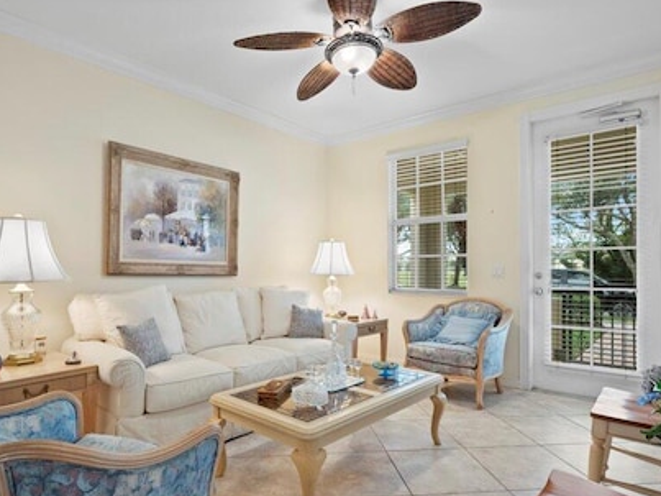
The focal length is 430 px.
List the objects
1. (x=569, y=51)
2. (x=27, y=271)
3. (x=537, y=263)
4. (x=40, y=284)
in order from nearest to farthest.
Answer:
1. (x=27, y=271)
2. (x=40, y=284)
3. (x=569, y=51)
4. (x=537, y=263)

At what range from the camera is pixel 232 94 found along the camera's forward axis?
12.6 feet

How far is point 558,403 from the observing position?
3471 millimetres

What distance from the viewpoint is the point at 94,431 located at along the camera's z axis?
235 cm

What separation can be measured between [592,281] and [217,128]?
3.51m

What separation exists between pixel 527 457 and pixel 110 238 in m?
3.14

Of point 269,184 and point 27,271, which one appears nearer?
point 27,271

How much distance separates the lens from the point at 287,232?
4.61m

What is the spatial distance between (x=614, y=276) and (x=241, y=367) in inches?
120

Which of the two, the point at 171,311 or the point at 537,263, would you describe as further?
the point at 537,263

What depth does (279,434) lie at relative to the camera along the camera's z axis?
72.4 inches

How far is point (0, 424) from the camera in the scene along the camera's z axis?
1.34 m

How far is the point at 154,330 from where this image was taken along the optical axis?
8.87 feet

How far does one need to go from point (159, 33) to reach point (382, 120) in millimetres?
2443

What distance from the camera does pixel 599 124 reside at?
3661 mm

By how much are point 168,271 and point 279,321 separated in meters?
1.06

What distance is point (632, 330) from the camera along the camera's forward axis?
3.47 m

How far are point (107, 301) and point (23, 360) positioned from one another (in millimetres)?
632

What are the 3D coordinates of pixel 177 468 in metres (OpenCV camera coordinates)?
(-0.44, 0.64, 1.17)

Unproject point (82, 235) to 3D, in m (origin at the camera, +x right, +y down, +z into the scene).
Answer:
(-1.79, -0.08, 2.99)

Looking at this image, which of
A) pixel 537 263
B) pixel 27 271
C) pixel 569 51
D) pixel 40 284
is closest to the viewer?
pixel 27 271

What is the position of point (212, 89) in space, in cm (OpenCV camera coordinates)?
(-104, -136, 373)

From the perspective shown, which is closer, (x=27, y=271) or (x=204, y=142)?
(x=27, y=271)
